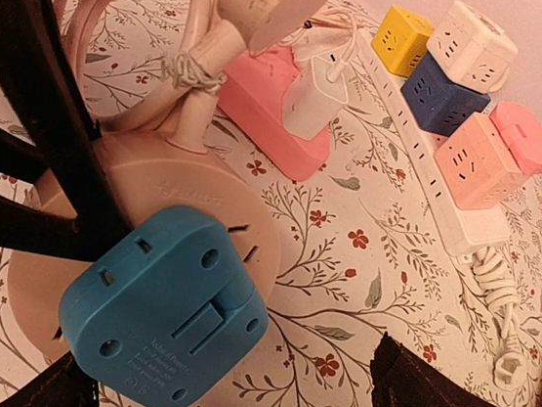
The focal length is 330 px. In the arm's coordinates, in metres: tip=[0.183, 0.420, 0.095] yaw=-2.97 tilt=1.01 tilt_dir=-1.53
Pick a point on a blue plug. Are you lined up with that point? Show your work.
Blue plug: pixel (167, 311)
Spot straight below the gripper: (227, 369)
Gap right in the image ≈ -0.021 m
Gap up in the image ≈ 0.014 m
Image right, in the arm's axes = (cos(yaw), sin(yaw)) = (cos(-2.97), sin(-2.97)) = (-0.985, -0.171)
Image up, in the arm's axes = (-sin(yaw), cos(yaw)) = (0.171, -0.985)
Move = gap right · image right + gap up · image up = -0.021 · (-0.985, -0.171) + 0.014 · (0.171, -0.985) = (0.023, -0.010) m
New position = tip + move = (0.183, 0.420) + (0.023, -0.010) = (0.206, 0.410) m
Length of the move = √(0.023² + (-0.010)²) = 0.025 m
Lined up (within 0.02 m)? 0.025 ≥ 0.02, so no
